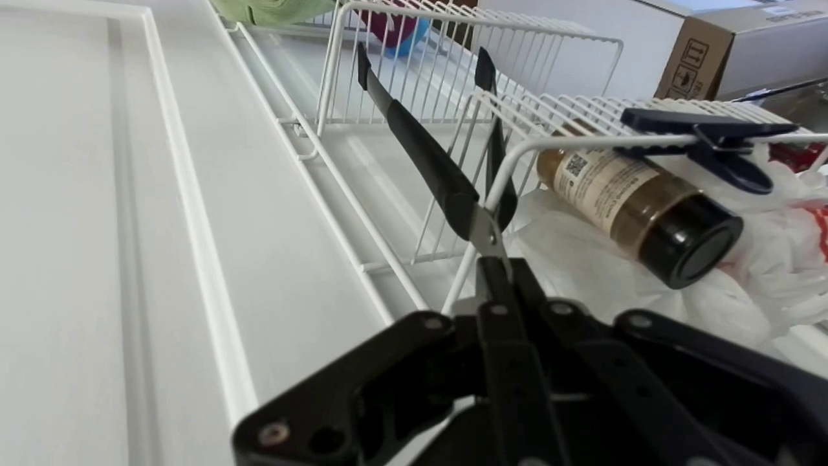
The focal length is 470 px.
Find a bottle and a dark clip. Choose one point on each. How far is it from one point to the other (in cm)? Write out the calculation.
Bottle: pixel (662, 221), depth ≈ 22.3 cm
Dark clip: pixel (722, 131), depth ≈ 22.3 cm
Offset across the image ≈ 5.1 cm
Depth offset = 22.3 - 22.3 = 0.0 cm
Distance = √(offset across the image² + depth offset²) = √(5.1² + 0.0²) = 5.1 cm
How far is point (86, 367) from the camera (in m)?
0.20
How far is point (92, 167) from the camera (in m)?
0.31
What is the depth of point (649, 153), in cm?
23.4
